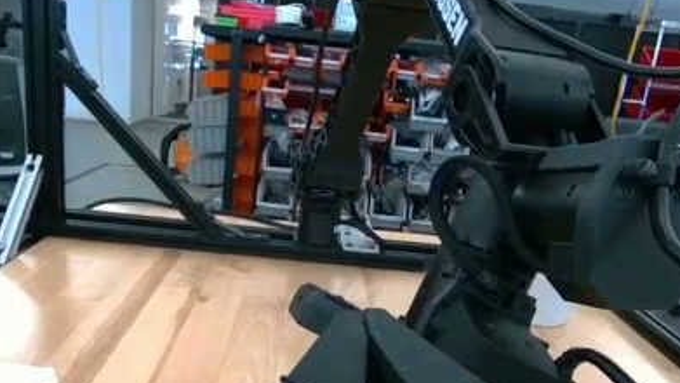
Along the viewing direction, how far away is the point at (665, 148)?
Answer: 26.1cm.
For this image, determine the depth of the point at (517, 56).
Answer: The depth is 34.9cm.
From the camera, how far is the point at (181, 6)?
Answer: Depth: 488.0cm.
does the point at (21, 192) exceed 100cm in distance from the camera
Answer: nope
